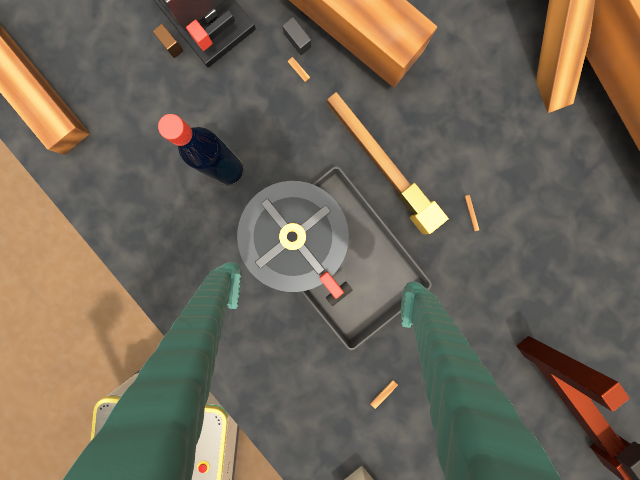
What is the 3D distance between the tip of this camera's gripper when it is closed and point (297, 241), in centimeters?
9.8

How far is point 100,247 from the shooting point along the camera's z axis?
0.436 m

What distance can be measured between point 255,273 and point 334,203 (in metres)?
0.161

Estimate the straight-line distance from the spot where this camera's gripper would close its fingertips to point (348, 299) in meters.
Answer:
0.157

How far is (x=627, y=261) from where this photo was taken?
0.447 m

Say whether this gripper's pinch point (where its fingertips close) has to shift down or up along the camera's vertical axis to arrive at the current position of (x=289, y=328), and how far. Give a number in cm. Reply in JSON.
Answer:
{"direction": "down", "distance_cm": 9.8}

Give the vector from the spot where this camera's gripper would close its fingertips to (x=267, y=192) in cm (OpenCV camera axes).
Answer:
(-8.1, -13.4, 7.4)

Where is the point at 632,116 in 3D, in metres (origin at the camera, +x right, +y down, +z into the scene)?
(0.502, -0.198, 0.392)

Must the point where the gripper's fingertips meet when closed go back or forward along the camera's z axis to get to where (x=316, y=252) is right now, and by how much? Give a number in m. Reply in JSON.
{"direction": "forward", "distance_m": 0.075}

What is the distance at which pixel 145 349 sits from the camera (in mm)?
1220

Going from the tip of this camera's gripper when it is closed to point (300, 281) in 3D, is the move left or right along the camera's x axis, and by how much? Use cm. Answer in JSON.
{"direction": "left", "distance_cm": 3.1}

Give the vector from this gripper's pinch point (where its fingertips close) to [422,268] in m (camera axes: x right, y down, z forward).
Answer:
(0.184, -0.010, 0.146)

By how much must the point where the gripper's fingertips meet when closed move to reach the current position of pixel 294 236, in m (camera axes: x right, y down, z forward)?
(-0.039, -0.067, 0.061)

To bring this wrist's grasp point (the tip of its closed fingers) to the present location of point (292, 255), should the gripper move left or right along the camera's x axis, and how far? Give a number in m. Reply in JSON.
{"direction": "left", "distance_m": 0.043}

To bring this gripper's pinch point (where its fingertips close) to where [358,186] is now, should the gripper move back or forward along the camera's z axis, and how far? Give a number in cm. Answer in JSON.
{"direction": "forward", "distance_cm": 14.3}

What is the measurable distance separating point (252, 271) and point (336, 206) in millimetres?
162

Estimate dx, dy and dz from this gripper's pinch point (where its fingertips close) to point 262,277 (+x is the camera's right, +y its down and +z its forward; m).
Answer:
(-0.089, -0.005, 0.076)

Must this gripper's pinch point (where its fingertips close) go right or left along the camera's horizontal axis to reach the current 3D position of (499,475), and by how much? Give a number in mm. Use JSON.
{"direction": "right", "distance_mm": 42}

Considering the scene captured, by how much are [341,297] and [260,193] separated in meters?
0.200

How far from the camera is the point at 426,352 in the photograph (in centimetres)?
14.9
